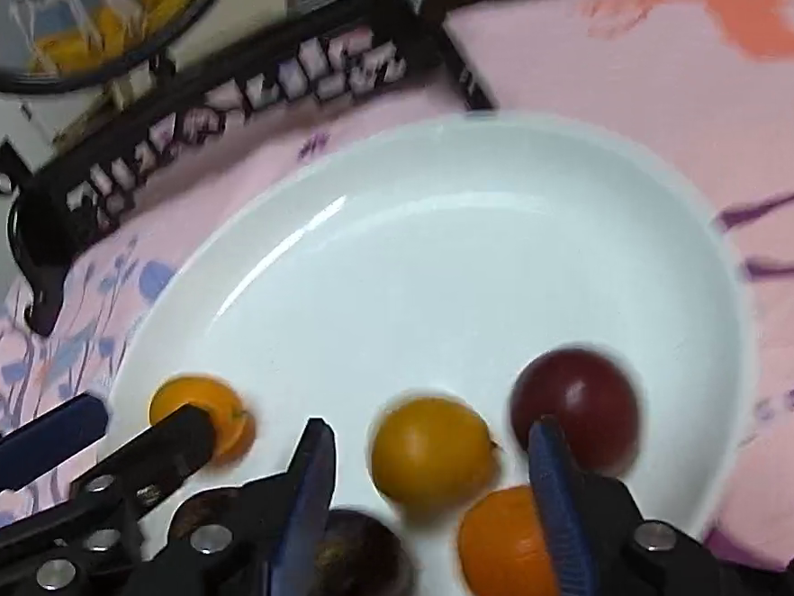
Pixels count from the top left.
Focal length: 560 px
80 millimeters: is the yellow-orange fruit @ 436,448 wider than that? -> no
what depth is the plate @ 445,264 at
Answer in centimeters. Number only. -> 24.5
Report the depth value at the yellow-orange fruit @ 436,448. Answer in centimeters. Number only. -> 14.8
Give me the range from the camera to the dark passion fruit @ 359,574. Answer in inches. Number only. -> 5.5
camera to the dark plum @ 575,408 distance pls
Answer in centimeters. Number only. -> 14.2
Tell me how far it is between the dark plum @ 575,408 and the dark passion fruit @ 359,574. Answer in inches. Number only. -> 3.0
